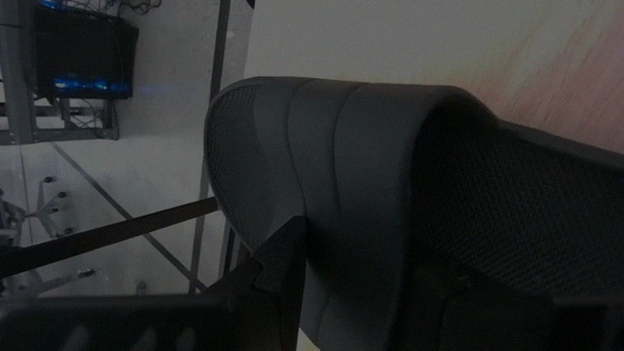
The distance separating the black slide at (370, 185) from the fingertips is 3.5 cm.
